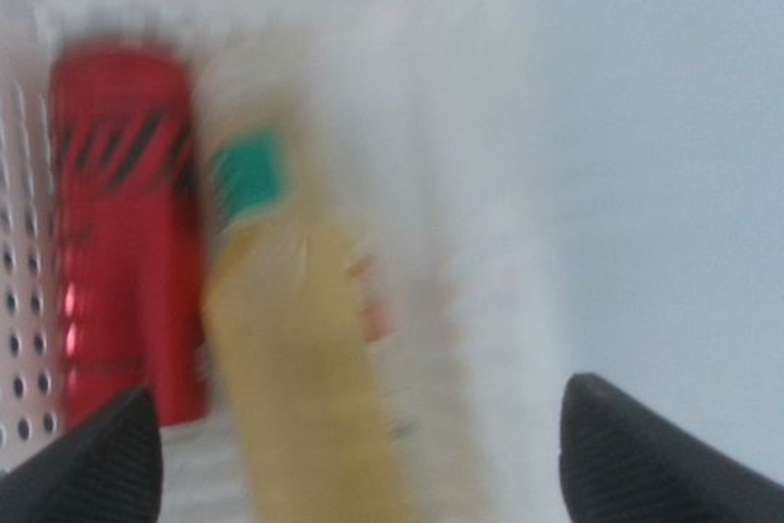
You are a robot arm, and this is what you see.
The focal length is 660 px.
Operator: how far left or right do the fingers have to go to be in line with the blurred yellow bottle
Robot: Left 0.7 inches
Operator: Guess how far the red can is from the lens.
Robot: About 9.9 inches
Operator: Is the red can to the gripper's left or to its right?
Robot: Left
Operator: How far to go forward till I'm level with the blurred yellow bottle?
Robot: About 3.8 inches
